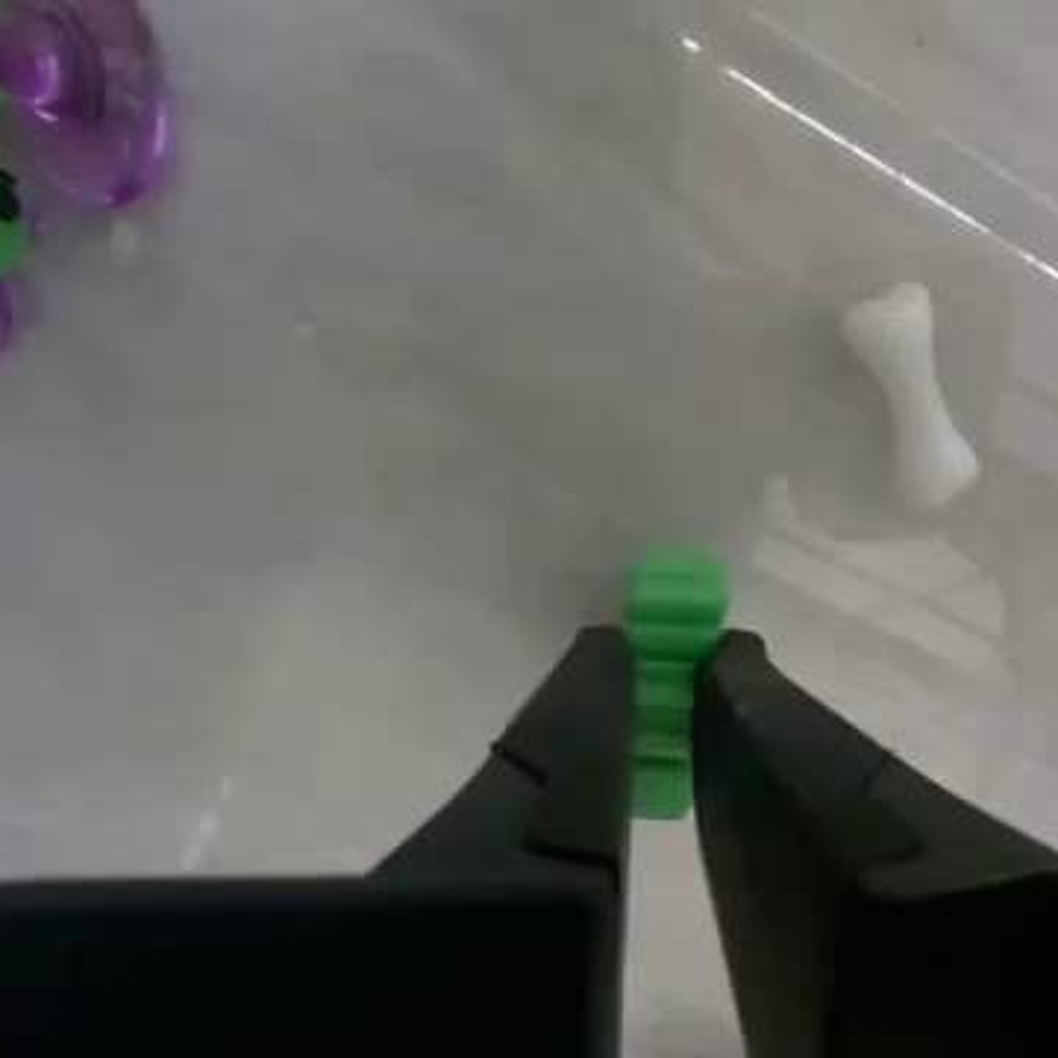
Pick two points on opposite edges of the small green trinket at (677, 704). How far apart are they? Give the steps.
True span: about 3.2 cm
Edges: (677, 553), (677, 818)
Apparent span = 818 - 553 = 265 px
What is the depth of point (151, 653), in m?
0.114
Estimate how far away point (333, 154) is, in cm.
9.4
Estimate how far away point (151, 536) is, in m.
0.108
